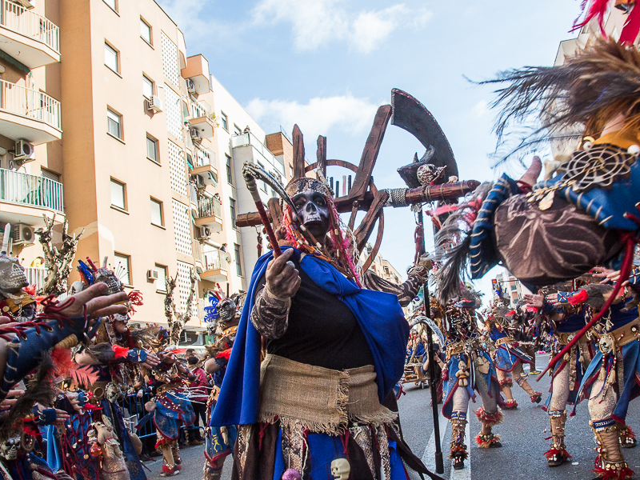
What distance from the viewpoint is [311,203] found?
3.59 metres

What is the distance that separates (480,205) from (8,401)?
2.95m

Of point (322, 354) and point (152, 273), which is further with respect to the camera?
point (152, 273)

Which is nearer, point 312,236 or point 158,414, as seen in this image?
point 312,236

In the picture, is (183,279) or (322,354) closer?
(322,354)

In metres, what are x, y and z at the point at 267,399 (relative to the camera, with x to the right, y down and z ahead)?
(-0.29, 0.87, 3.21)

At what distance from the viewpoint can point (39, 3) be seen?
748 inches

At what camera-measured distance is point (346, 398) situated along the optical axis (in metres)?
3.12

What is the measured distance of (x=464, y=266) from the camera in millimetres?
1606

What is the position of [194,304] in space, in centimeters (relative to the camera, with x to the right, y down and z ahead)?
(-518, 267, 2442)

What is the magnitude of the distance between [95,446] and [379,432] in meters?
4.14

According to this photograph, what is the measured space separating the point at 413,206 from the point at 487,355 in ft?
11.4

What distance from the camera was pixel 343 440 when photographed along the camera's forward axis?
10.1ft

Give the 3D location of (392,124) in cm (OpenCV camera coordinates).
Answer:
(75, -120, 602)

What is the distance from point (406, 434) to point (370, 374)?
244 inches

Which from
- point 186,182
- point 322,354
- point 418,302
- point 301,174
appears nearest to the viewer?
point 322,354

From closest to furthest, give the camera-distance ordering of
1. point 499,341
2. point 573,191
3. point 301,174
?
point 573,191, point 301,174, point 499,341

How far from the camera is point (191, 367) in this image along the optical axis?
9.72 meters

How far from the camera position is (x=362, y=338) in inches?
131

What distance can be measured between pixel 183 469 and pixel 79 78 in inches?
565

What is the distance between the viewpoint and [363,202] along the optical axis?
5.53 metres

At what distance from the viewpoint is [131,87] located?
71.8 ft

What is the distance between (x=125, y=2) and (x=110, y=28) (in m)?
2.26
